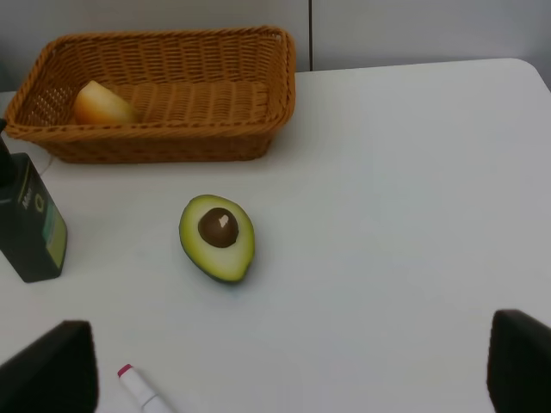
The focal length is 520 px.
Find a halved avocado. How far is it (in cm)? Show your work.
Location: (218, 237)
Edges: (180, 223), (254, 252)
Size in the image = sqrt((254 - 180)**2 + (252 - 223)**2) = 79 px
True size ~ 7.0 cm
Depth = focal length * true size / size in the image = 520 * 7.0 / 79 = 46.1 cm
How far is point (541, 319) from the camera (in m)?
0.41
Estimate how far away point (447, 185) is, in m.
0.52
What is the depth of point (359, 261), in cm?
46.5
